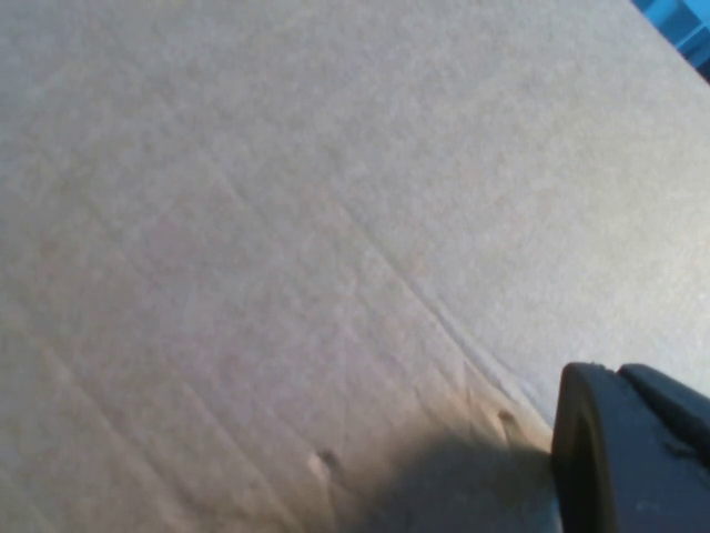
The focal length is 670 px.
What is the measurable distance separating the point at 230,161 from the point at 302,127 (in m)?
0.020

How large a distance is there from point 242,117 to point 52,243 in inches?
1.87

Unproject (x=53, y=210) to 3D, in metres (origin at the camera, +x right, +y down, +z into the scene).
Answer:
(-0.049, -0.011, 0.114)

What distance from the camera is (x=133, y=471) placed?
0.102m

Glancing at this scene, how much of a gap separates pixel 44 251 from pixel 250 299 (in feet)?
0.113

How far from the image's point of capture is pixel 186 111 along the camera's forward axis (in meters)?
0.134

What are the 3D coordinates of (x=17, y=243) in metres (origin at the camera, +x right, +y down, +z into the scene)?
(-0.053, -0.005, 0.109)

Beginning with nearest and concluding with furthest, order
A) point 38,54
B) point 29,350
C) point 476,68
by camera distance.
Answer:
point 29,350 < point 38,54 < point 476,68

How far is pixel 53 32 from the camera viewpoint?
13.0 centimetres

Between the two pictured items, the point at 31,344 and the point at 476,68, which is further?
the point at 476,68

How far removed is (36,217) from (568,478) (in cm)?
9.7

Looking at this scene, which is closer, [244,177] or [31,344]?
[31,344]

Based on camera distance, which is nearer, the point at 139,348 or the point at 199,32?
the point at 139,348

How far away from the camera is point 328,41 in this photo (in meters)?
0.160

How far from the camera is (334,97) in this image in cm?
15.2

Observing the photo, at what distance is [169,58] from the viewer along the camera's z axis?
0.138m

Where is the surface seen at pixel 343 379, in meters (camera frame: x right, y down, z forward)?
(-0.001, 0.019, 0.121)

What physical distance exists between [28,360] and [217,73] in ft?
0.233

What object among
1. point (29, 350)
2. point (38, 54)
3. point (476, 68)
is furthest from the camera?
point (476, 68)

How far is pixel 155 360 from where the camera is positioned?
0.110 meters

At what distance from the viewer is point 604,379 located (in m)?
0.112

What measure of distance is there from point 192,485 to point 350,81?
0.317 feet

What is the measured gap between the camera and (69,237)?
11.3 cm
